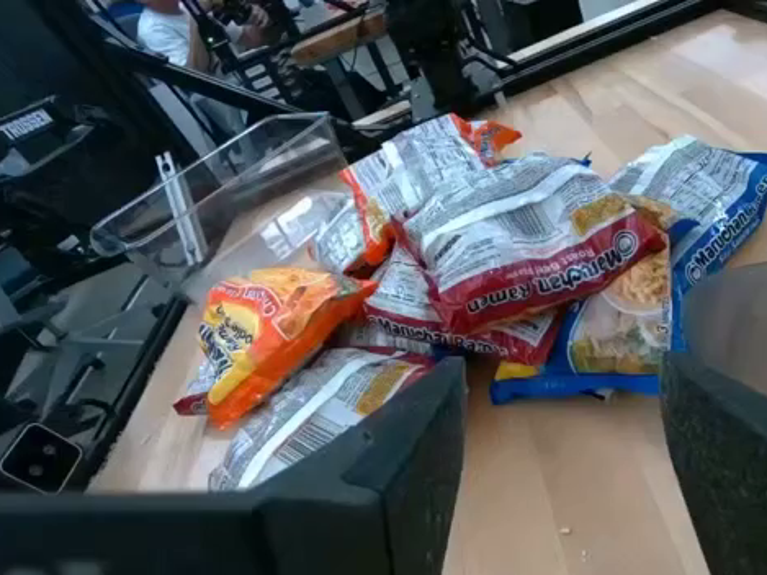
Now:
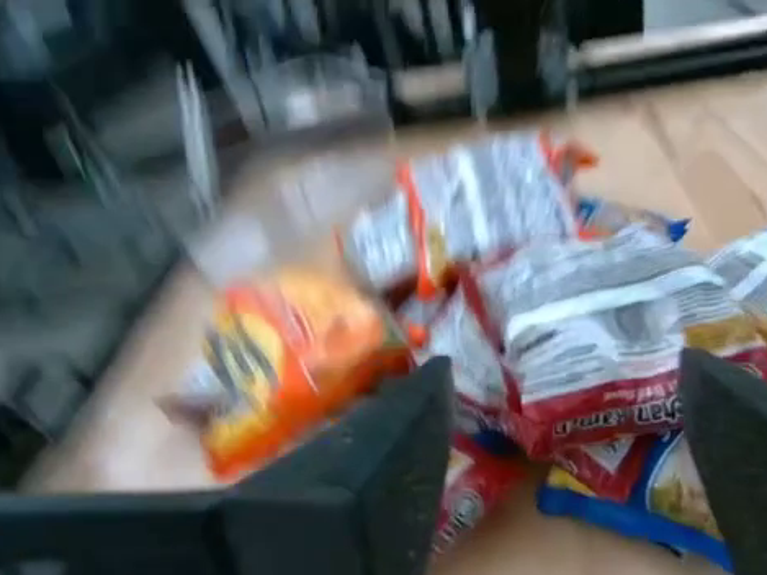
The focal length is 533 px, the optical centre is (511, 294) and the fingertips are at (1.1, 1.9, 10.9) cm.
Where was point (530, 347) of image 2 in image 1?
[442, 253]
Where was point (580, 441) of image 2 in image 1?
[496, 317]
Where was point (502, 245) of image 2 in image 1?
[425, 199]
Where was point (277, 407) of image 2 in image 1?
[256, 358]
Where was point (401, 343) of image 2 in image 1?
[355, 294]
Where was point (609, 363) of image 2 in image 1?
[506, 249]
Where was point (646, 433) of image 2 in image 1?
[555, 305]
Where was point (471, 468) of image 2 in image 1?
[418, 370]
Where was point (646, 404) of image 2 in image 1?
[545, 277]
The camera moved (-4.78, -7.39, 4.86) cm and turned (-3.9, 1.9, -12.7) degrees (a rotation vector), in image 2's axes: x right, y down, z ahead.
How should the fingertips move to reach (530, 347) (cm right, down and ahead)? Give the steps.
In image 1: (442, 253)
Lens distortion: small
Without the rotation = (442, 253) rotated by (3.9, -1.9, 12.7) degrees = (438, 200)
Disparity in y = 200 - 347 = -147 px
Pixels from centre = 200 - 294 = -94 px
Depth = (focal length * move down - pixels from centre * move ahead) / disparity = (533 * (-7.39) - (-94) * 4.86) / (-147) = (-3938.87 - (-456.84)) / (-147) = -3482.03 / (-147) = 23.7 cm
Right of the camera = (x - centre x) * depth / focal length = (530 - 511) * 23.7 / 533 = 0.8 cm
Down from the camera = (y - centre y) * depth / focal length = (347 - 294) * 23.7 / 533 = 2.4 cm
Offset = (right, down, depth) - fingertips = (0.8, 2.4, 23.7) - (1.1, 1.9, 10.9) = (-0.3, 0.5, 12.8) cm
Would the fingertips close on that exact spot? no
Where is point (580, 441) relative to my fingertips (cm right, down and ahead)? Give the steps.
In image 1: (496, 317)
Lens distortion: small
Without the rotation = (496, 317) rotated by (3.9, -1.9, 12.7) degrees = (478, 275)
Disparity in y = 275 - 441 = -166 px
Pixels from centre = 275 - 294 = -19 px
Depth = (focal length * move down - pixels from centre * move ahead) / disparity = (533 * (-7.39) - (-19) * 4.86) / (-166) = (-3938.87 - (-92.34)) / (-166) = -3846.53 / (-166) = 23.2 cm
Right of the camera = (x - centre x) * depth / focal length = (580 - 511) * 23.2 / 533 = 3.0 cm
Down from the camera = (y - centre y) * depth / focal length = (441 - 294) * 23.2 / 533 = 6.4 cm
Offset = (right, down, depth) - fingertips = (3.0, 6.4, 23.2) - (1.1, 1.9, 10.9) = (1.9, 4.5, 12.3) cm
Would the fingertips close on that exact spot? no
